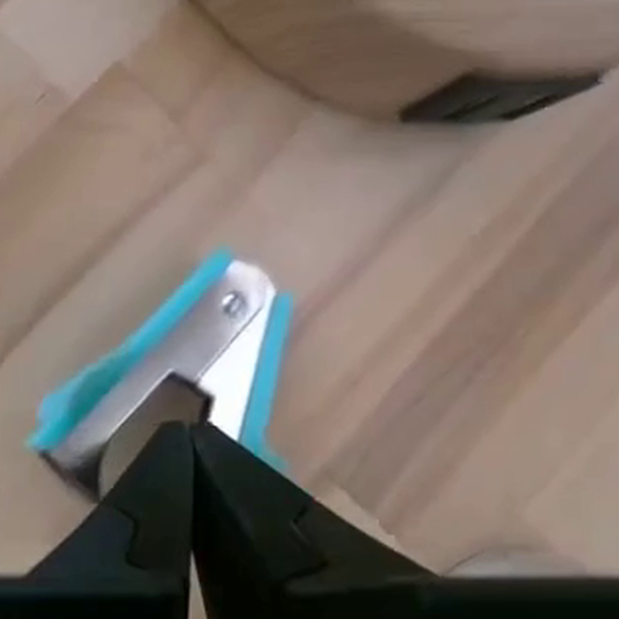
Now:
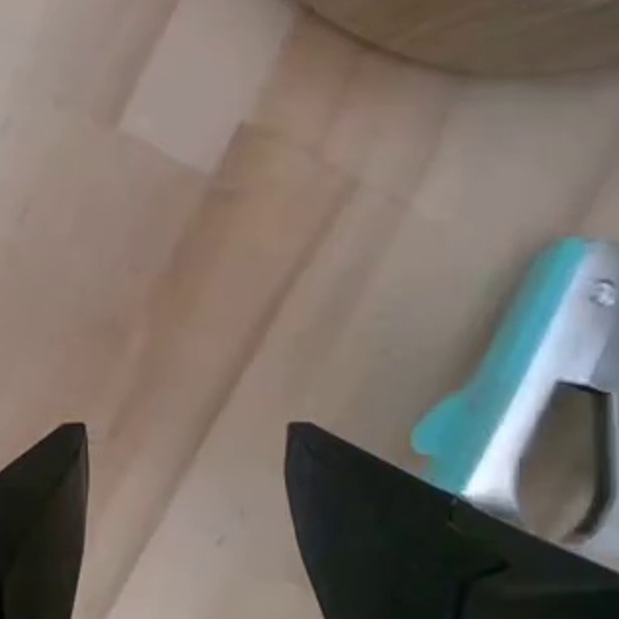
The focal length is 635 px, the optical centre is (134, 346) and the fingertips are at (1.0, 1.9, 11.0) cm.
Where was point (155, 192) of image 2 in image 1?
[14, 95]
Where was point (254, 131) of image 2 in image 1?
[128, 75]
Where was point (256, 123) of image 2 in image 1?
[131, 68]
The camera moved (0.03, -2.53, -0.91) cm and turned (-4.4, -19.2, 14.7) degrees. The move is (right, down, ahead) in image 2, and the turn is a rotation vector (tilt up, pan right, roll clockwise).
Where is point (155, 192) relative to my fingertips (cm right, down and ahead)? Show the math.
Same point in image 1: (14, 95)
Lens distortion: small
Without the rotation = (14, 95) rotated by (4.4, 19.2, -14.7) degrees = (159, 56)
Disparity in y = 56 - 192 = -136 px
Pixels from centre = 56 - 346 = -290 px
Depth = (focal length × move down - pixels from centre × move ahead) / disparity = (635 × (-2.53) - (-290) × (-0.91)) / (-136) = (-1606.55 - 263.9) / (-136) = -1870.45 / (-136) = 13.8 cm
Right of the camera = (x - centre x) × depth / focal length = (155 - 134) × 13.8 / 635 = 0.5 cm
Down from the camera = (y - centre y) × depth / focal length = (192 - 346) × 13.8 / 635 = -3.3 cm
Offset = (right, down, depth) - fingertips = (0.5, -3.3, 13.8) - (1.0, 1.9, 11.0) = (-0.5, -5.2, 2.8) cm
Between the fingers? no
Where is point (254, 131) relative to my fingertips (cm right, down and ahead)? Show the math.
Same point in image 1: (128, 75)
Lens distortion: small
Without the rotation = (128, 75) rotated by (4.4, 19.2, -14.7) degrees = (267, -13)
Disparity in y = -13 - 131 = -144 px
Pixels from centre = -13 - 346 = -359 px
Depth = (focal length × move down - pixels from centre × move ahead) / disparity = (635 × (-2.53) - (-359) × (-0.91)) / (-144) = (-1606.55 - 326.69) / (-144) = -1933.24 / (-144) = 13.4 cm
Right of the camera = (x - centre x) × depth / focal length = (254 - 134) × 13.4 / 635 = 2.5 cm
Down from the camera = (y - centre y) × depth / focal length = (131 - 346) × 13.4 / 635 = -4.5 cm
Offset = (right, down, depth) - fingertips = (2.5, -4.5, 13.4) - (1.0, 1.9, 11.0) = (1.5, -6.4, 2.4) cm
Between the fingers? no
